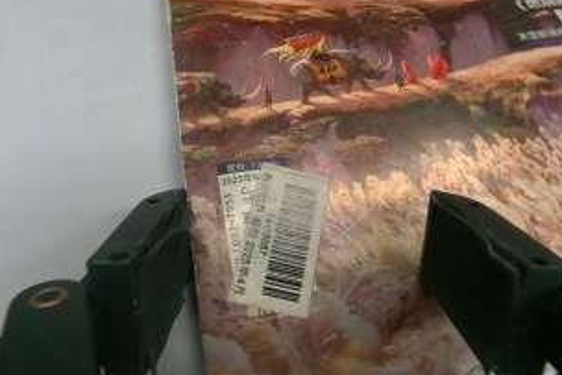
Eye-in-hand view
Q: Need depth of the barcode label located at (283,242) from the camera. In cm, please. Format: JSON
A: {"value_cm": 9.8}
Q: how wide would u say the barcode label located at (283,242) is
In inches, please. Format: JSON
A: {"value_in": 0.7}
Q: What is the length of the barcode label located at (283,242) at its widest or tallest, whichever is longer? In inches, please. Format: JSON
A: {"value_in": 1.4}
